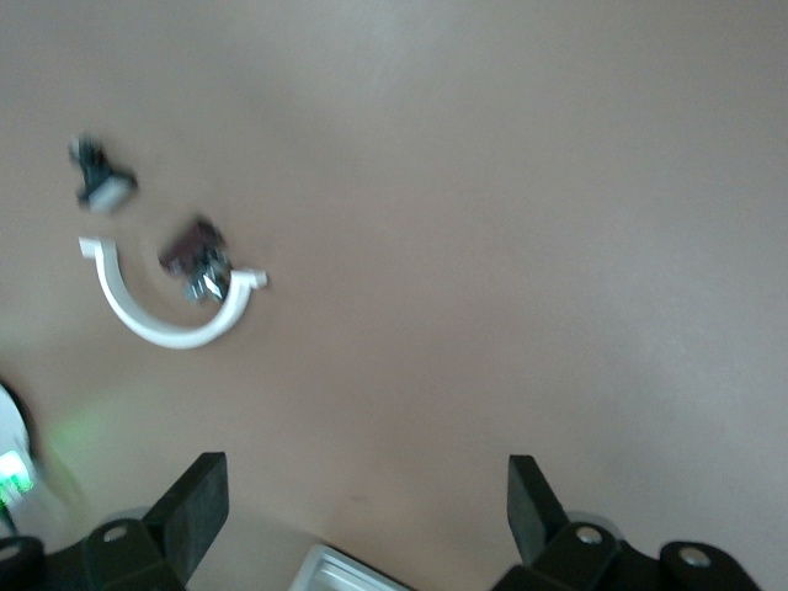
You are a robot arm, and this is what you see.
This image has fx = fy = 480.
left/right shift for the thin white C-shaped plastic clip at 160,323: 25.0 cm to the left
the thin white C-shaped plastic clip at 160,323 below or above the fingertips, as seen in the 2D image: above
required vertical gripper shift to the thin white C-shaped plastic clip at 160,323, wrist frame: 0.6 cm up
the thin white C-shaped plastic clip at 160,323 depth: 52.0 cm
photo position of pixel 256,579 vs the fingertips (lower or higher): lower
